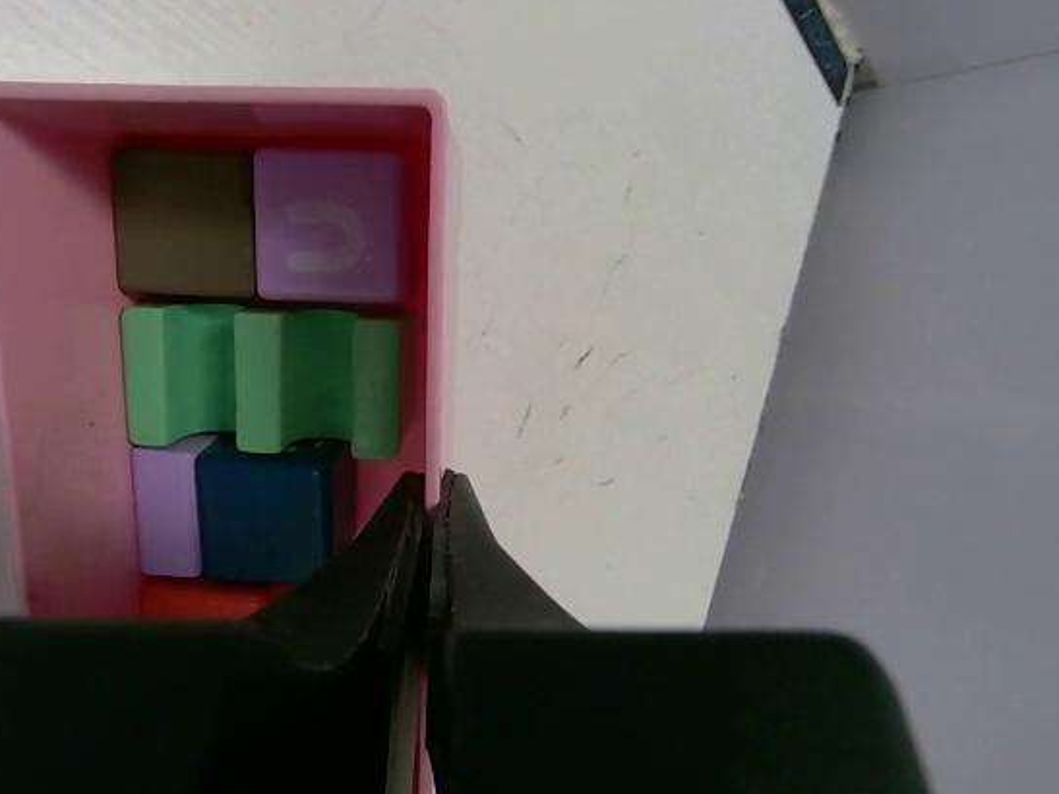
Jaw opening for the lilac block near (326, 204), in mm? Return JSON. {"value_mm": 28}
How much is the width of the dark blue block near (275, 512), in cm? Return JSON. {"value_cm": 3.2}
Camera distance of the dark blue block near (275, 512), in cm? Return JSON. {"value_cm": 15.9}
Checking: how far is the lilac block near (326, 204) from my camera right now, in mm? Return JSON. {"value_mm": 144}
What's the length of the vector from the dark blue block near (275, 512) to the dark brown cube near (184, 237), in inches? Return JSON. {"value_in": 2.3}
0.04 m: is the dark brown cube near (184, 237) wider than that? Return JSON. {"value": false}
